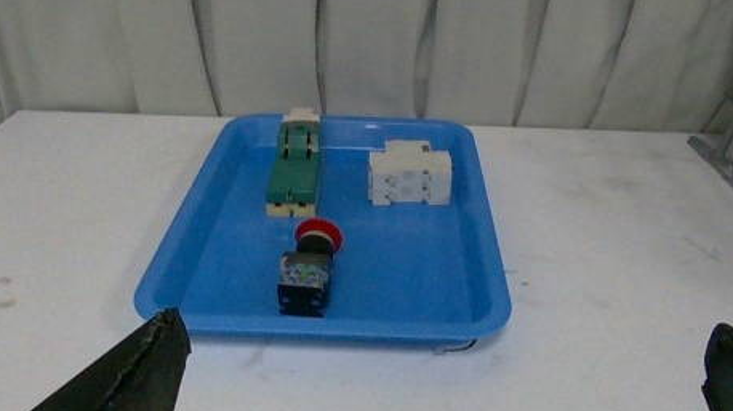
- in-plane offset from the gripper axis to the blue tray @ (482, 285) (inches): right: 3 and down: 9
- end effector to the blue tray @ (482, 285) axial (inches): 12
